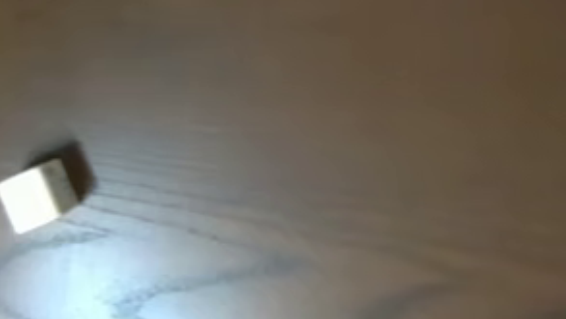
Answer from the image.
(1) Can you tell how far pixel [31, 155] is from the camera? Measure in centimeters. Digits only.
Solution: 35.8
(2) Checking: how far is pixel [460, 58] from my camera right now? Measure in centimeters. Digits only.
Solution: 33.8
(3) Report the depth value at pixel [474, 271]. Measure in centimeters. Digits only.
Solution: 35.3
